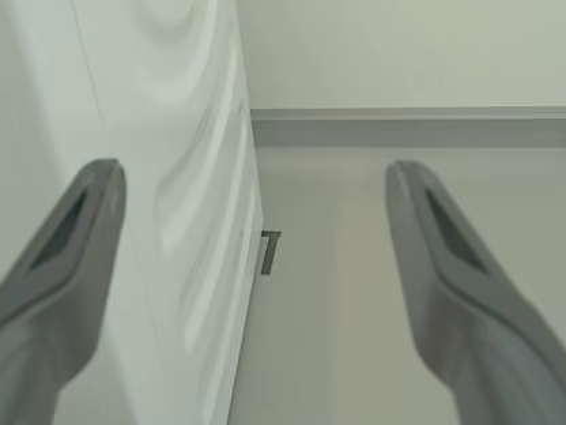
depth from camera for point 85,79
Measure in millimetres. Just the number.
331
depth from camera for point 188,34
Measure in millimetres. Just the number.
539
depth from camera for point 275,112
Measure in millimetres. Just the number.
1030
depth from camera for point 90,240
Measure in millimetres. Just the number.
92
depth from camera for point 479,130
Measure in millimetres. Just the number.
1108
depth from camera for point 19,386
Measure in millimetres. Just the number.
71
